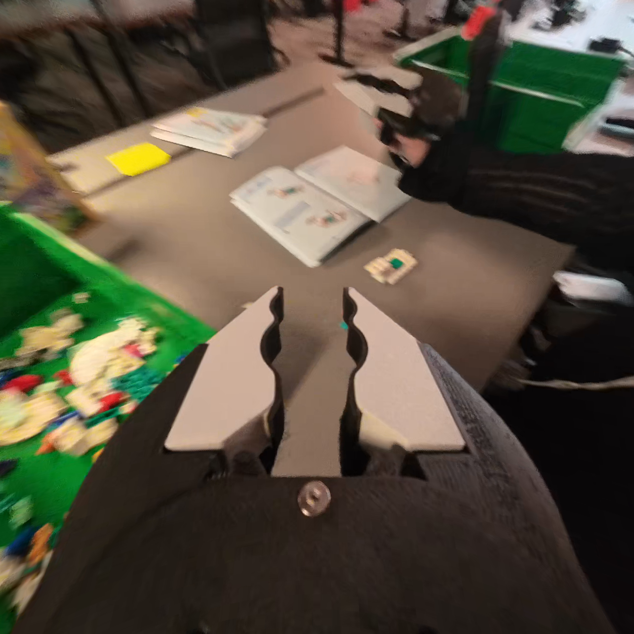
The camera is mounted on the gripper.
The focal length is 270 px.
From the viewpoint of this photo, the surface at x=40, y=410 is 23 centimeters away.
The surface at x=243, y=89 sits 64 centimeters from the camera.
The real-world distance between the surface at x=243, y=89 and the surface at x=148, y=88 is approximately 314 centimeters.
